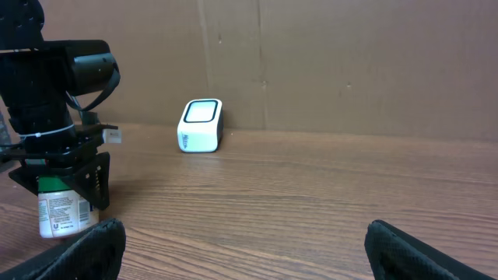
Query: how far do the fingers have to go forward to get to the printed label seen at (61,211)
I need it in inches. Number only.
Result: 6.9
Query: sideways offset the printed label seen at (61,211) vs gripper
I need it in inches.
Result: 9.2 to the left
